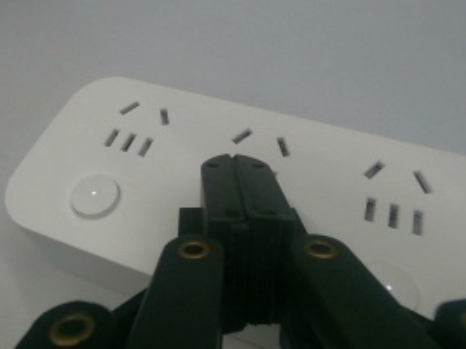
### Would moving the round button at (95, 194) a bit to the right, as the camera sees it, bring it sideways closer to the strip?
Yes.

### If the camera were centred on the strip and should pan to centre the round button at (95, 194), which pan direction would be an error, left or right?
Right.

